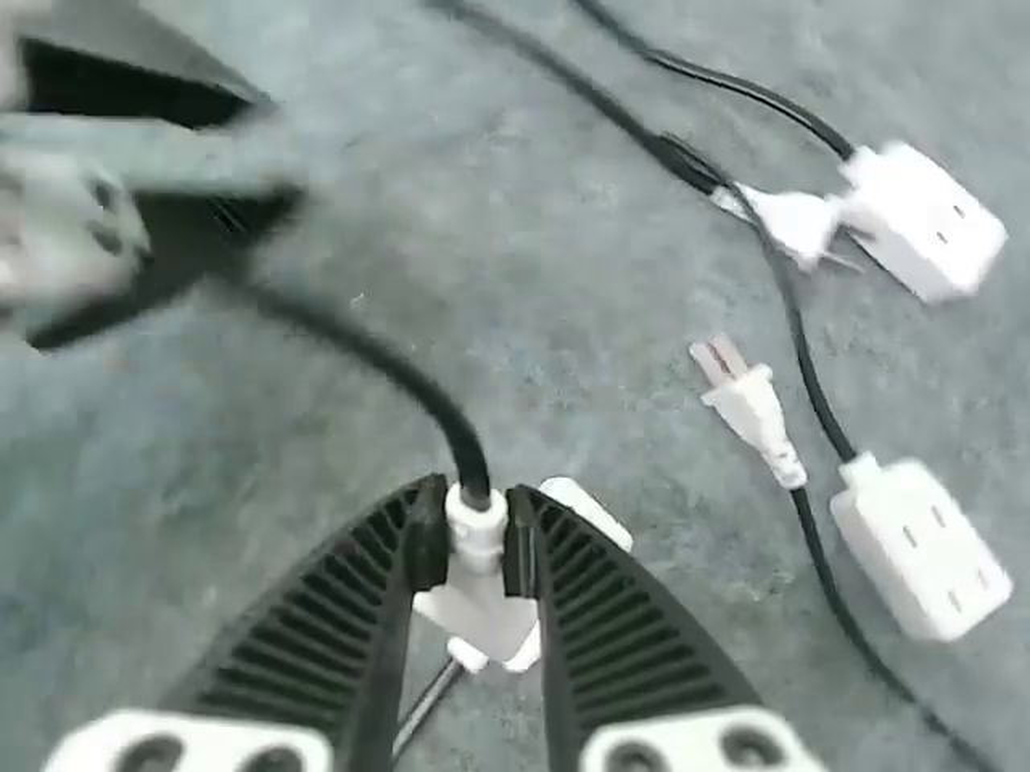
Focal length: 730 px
<question>If the plug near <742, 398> is handed over to where the white single-socket block near <910, 537> sits, which way does it travel in the image, right or left? Answer in JSON.</question>
<answer>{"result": "right"}</answer>
<question>Suppose a toy car drives from the plug straight to the photo's right side. Does it have to cross the middle of the photo? Answer in JSON.</question>
<answer>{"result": "no"}</answer>
<question>Would the white single-socket block near <910, 537> be cut away before the middle if you cropped the photo bit by bit from its right side? Answer in JSON.</question>
<answer>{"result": "yes"}</answer>
<question>Reading the photo row by row from the top, which of the white single-socket block near <910, 537> or the plug would you reach first? Answer in JSON.</question>
<answer>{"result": "the plug"}</answer>
